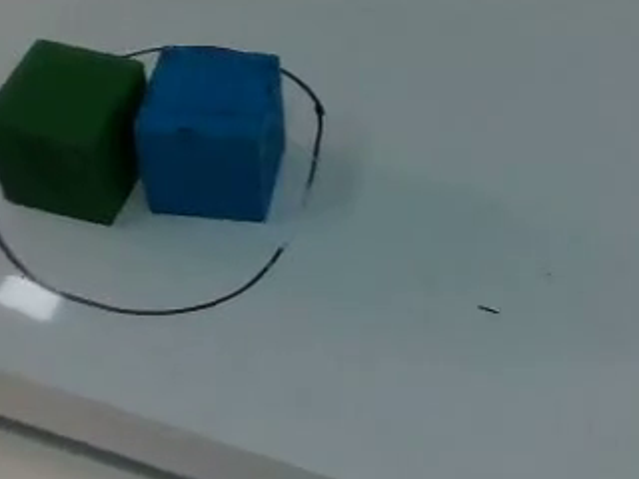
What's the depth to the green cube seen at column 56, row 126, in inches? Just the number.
18.7
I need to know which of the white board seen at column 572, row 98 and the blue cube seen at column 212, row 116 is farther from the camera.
white board
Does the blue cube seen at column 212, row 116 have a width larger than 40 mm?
yes
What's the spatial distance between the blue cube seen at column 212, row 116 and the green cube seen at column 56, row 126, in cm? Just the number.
6.1
